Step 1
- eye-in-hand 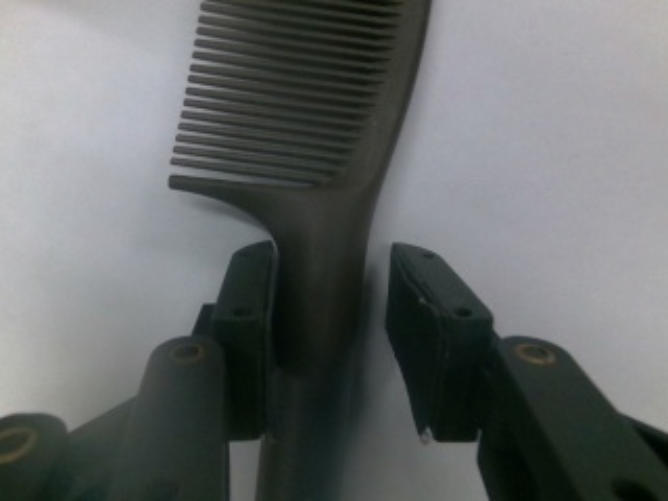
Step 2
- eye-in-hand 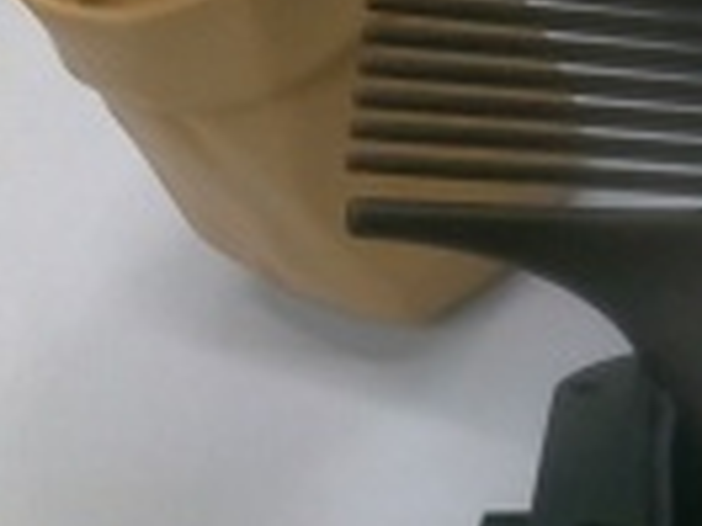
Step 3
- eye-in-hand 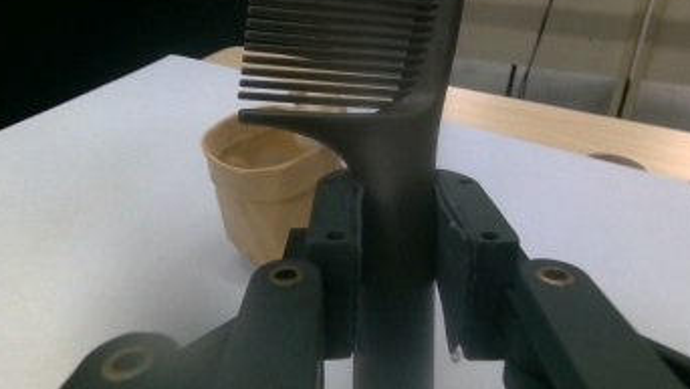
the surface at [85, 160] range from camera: 40 cm
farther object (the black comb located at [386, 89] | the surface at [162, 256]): the surface at [162, 256]
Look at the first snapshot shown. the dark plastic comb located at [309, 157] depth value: 9 cm
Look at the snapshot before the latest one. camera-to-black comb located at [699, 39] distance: 8 cm
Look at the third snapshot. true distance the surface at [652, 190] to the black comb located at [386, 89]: 27 cm
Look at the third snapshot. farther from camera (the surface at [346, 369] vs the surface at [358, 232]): the surface at [346, 369]
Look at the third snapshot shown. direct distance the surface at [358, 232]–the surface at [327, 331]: 2 cm
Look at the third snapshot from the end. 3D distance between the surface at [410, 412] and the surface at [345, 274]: 5 cm
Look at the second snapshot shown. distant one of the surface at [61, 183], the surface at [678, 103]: the surface at [61, 183]
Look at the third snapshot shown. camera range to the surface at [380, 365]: 9 cm
